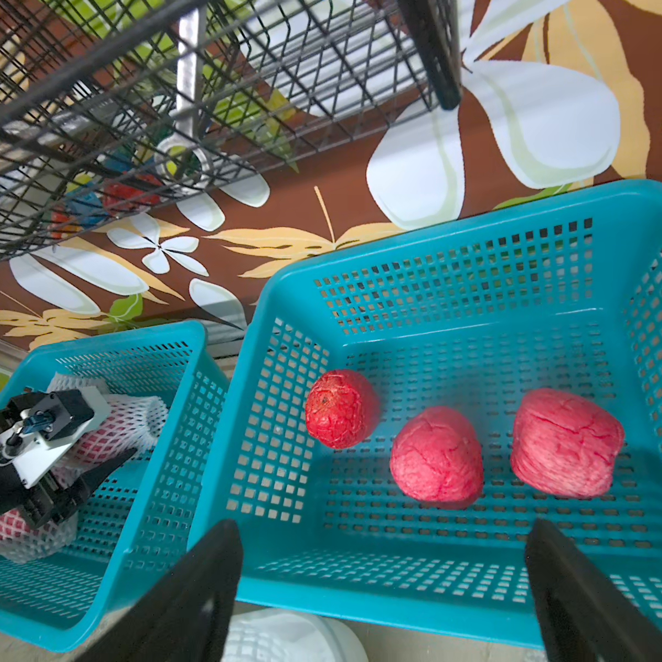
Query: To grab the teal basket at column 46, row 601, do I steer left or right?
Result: left
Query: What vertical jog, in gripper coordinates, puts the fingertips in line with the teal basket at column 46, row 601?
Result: down: 25.3 cm
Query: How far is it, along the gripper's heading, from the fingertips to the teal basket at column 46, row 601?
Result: 12.6 cm
